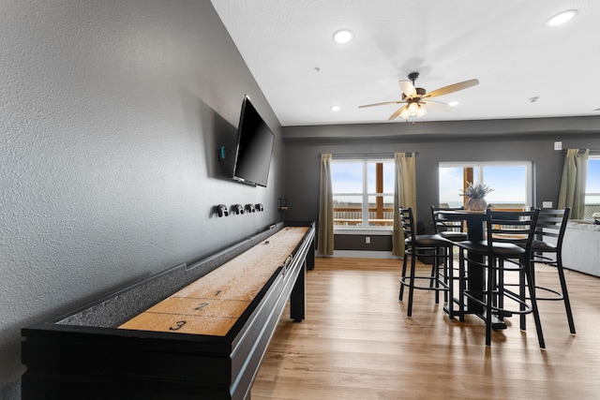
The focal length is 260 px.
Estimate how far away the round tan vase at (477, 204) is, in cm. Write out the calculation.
Opposite edges: (465, 204), (487, 204)
Real size ≈ 23.0 cm
Size in the image = 487 - 465 = 22 px
Distance from the camera = focal length · real size / size in the image = 260 · 23.0 / 22 = 271.8 cm
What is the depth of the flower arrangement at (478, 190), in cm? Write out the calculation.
Opposite edges: (460, 191), (493, 191)
Real size ≈ 35.2 cm
Size in the image = 493 - 460 = 33 px
Distance from the camera = focal length · real size / size in the image = 260 · 35.2 / 33 = 277.3 cm
